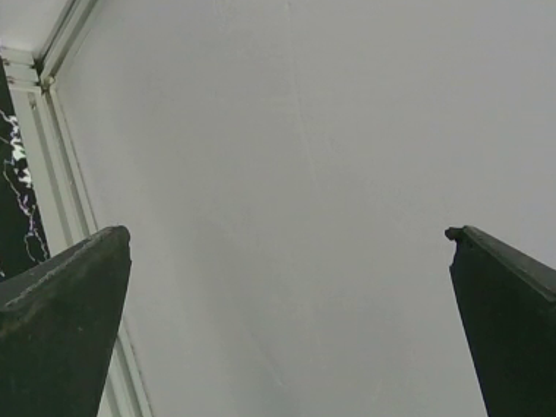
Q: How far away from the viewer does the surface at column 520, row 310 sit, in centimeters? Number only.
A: 10.4
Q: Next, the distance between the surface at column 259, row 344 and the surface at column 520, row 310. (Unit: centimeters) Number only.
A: 41.9
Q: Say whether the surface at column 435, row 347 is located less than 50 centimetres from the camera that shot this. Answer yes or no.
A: yes
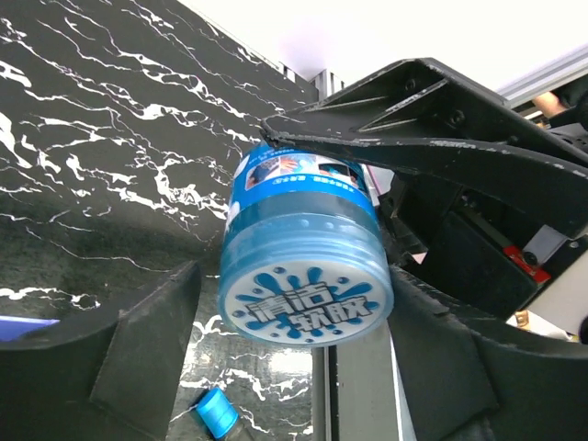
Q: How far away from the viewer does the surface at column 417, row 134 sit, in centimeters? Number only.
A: 14.6
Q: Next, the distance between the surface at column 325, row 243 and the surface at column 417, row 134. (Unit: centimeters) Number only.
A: 6.6
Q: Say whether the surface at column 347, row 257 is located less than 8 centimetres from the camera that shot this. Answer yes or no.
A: no
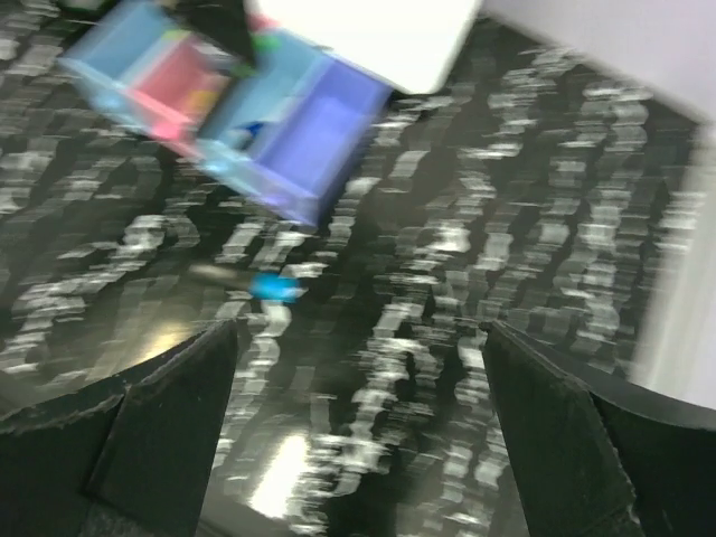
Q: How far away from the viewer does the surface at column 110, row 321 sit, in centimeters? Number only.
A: 45.5
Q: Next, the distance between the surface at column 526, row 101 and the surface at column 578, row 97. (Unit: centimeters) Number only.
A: 7.6
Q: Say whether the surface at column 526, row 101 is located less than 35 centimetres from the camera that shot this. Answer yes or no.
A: no
